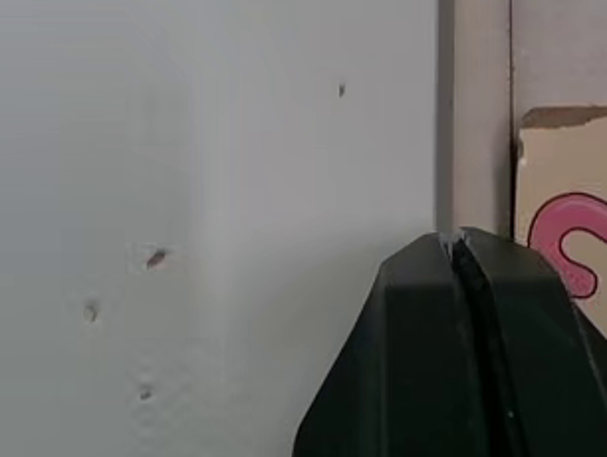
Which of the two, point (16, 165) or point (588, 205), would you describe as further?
point (16, 165)

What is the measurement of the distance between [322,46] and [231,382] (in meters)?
0.05

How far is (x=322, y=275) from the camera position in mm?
114

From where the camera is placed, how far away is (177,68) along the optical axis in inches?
5.01

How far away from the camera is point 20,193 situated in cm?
13.2

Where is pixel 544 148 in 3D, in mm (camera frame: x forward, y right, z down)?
(103, 33, -11)

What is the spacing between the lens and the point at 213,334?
118 mm

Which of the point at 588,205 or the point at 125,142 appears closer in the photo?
the point at 588,205

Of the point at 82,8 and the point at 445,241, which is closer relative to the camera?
the point at 445,241

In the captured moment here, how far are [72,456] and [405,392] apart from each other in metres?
0.07

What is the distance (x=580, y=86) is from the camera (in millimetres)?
105

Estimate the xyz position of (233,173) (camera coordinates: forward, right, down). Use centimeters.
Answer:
(12.1, -1.1, -0.9)

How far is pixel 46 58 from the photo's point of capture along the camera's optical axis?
135 mm

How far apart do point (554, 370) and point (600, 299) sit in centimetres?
3.4

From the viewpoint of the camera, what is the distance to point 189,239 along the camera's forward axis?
122mm

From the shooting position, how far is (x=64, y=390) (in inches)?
4.88

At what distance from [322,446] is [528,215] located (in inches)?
1.92

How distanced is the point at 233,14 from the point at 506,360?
0.260ft

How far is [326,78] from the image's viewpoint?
0.391ft

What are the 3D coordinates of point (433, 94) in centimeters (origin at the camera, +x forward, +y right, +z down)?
(11.3, 1.9, -2.0)
